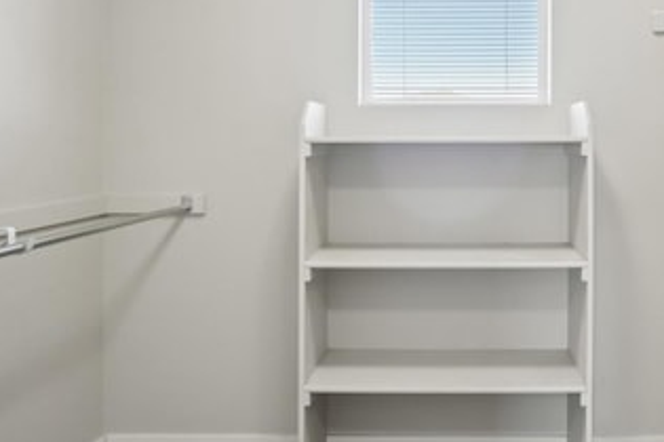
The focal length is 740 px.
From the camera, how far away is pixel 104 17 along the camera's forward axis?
9.41 feet

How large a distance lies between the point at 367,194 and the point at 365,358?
594 millimetres

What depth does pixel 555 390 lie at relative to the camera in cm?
235

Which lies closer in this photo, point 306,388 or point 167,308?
point 306,388

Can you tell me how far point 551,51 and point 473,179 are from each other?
1.87ft

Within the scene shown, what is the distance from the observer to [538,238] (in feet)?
8.91

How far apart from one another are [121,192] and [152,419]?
2.83 ft

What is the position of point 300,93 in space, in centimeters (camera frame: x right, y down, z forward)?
(-11, -48, 280)

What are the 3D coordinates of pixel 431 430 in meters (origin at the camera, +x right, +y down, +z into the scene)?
(0.38, 0.78, 2.84)

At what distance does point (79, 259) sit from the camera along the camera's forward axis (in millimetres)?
2798

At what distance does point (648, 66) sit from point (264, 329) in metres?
1.75

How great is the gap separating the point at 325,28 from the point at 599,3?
1039 millimetres

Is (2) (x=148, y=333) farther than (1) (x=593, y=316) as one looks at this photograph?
Yes

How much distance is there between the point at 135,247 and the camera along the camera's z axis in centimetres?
294

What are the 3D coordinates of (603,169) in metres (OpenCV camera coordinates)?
(1.02, -0.19, 2.64)

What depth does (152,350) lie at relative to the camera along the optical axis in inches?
117

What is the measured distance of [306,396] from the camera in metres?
2.50

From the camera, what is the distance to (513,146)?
8.74ft

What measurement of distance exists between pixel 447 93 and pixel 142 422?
5.55 feet

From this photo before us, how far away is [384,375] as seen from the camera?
254 centimetres
